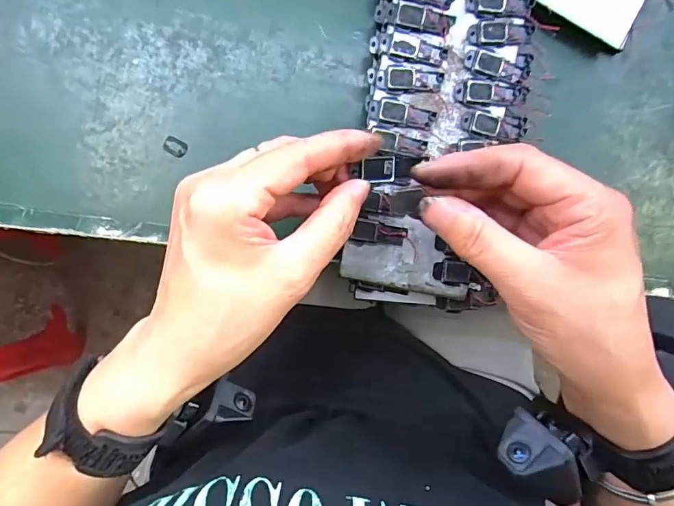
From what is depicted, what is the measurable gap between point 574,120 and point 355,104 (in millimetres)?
158

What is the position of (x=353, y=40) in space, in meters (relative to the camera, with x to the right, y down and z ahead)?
(0.010, -0.137, 0.297)

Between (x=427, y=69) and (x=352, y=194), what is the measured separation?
0.11 m

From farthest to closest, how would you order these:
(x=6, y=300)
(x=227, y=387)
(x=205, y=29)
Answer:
(x=6, y=300) > (x=205, y=29) > (x=227, y=387)

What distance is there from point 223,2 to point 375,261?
7.55 inches

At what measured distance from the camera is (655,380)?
0.661 ft

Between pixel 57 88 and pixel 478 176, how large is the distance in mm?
262

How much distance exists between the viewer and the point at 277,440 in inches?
10.39

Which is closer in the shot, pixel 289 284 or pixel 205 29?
pixel 289 284

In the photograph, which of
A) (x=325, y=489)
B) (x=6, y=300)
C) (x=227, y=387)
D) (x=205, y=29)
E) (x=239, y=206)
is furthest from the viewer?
(x=6, y=300)

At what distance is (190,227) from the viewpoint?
186 mm

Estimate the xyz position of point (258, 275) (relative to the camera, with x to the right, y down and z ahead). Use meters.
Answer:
(-0.034, 0.010, 0.197)

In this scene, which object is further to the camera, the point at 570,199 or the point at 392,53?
the point at 392,53

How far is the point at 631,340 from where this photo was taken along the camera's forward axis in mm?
191

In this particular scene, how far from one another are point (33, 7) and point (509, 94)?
29.8 cm

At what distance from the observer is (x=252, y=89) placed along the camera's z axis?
0.980 feet

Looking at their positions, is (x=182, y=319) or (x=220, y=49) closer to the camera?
(x=182, y=319)

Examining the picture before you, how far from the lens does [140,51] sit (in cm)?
29.1

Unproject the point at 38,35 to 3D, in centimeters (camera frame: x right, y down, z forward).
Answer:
(-18.6, -13.5, 28.6)

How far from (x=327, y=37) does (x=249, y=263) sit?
0.18m

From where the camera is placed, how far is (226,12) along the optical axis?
0.966ft

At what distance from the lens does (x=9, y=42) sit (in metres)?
0.28

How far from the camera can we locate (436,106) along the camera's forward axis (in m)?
0.28
